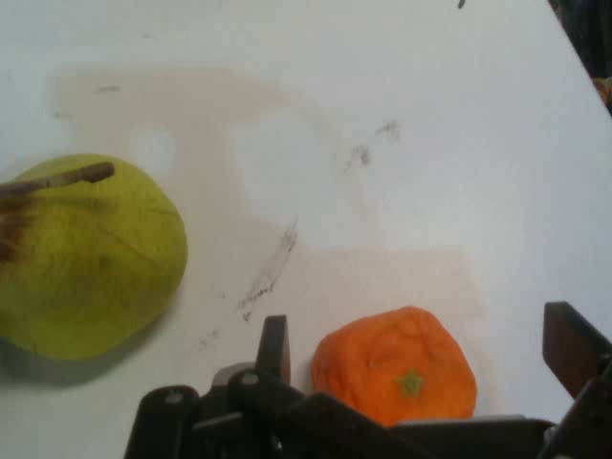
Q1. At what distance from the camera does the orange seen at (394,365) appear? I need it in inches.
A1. Somewhere near 7.7 in.

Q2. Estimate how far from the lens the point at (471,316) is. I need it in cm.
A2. Somewhere near 25.4 cm.

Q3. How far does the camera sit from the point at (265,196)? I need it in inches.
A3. Somewhere near 10.7 in.

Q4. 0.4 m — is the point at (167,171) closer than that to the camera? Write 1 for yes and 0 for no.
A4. 1

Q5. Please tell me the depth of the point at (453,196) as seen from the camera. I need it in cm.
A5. 27.3 cm, roughly.

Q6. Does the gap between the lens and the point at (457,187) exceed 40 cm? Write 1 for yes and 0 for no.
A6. 0

